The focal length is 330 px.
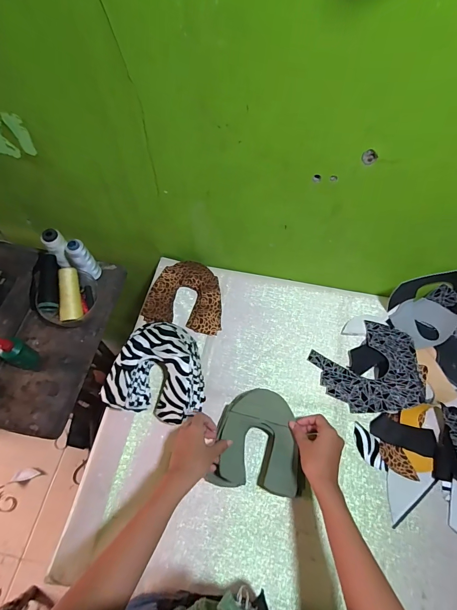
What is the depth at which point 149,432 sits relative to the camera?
0.612m

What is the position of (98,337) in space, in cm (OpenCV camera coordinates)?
(-28.2, 7.1, 72.1)

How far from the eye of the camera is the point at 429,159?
43.7 cm

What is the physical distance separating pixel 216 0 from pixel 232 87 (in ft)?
0.279

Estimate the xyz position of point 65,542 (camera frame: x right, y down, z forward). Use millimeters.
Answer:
(-261, 379, 532)

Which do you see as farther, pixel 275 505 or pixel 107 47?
pixel 275 505

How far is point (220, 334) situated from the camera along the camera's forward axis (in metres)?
0.704

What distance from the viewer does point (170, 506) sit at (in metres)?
0.432

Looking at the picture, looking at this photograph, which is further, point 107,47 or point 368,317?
point 368,317

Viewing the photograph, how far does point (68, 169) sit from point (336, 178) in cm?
48.4

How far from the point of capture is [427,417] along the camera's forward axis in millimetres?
626

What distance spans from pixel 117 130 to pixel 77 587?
58.5cm

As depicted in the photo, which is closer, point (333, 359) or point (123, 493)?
point (123, 493)

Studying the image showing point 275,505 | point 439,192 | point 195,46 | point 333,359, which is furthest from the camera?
point 333,359

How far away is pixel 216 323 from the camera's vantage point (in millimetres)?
711

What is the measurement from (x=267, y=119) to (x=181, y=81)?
4.71 inches

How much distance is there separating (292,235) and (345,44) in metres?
0.307

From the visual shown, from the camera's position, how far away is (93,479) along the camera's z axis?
1.894 feet

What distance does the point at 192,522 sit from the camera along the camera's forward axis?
55.1 cm

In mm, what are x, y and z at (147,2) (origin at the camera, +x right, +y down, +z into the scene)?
(-86, -318, 351)

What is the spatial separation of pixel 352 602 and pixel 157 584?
0.294m

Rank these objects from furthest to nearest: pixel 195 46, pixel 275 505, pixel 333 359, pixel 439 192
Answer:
pixel 333 359 > pixel 275 505 > pixel 439 192 > pixel 195 46

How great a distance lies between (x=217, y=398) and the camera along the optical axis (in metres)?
0.645
